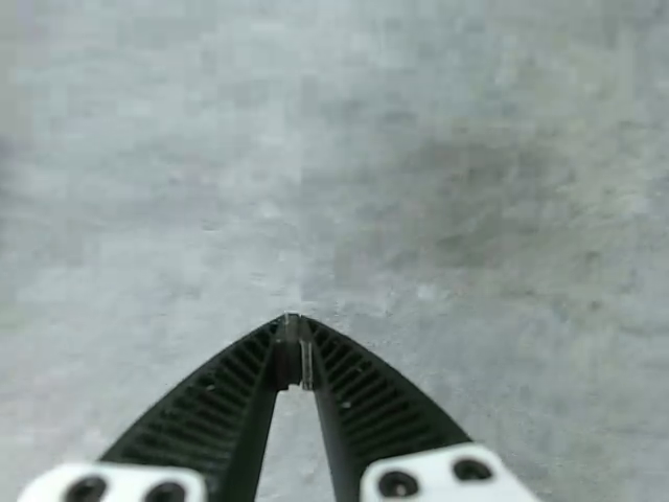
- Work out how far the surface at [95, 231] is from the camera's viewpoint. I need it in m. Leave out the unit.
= 0.131
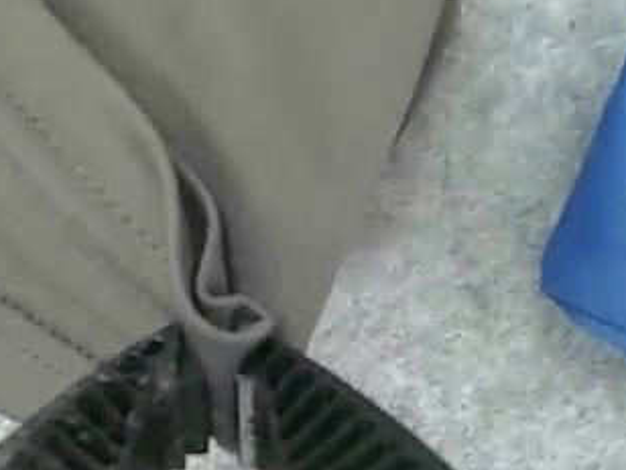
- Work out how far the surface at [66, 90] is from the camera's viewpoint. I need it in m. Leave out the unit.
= 0.146
